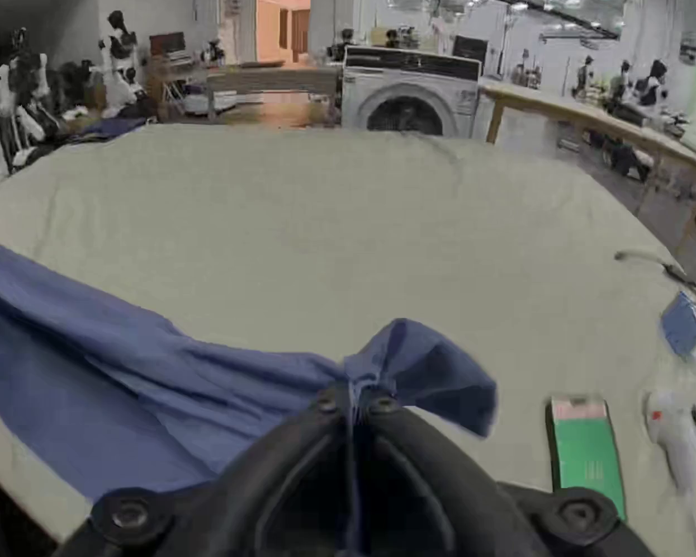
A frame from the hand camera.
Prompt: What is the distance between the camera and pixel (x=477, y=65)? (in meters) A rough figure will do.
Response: approximately 1.05 m

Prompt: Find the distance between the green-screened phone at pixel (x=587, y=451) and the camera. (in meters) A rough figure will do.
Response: approximately 0.21 m

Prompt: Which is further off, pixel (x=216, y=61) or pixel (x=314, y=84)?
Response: pixel (x=216, y=61)

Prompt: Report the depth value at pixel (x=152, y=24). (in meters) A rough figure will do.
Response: approximately 3.42 m

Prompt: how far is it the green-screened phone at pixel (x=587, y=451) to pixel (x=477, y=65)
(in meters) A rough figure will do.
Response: approximately 1.38 m

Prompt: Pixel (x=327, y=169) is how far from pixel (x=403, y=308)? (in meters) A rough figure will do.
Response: approximately 0.42 m

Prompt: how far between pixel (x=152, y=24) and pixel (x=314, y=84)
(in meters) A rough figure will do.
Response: approximately 4.90 m

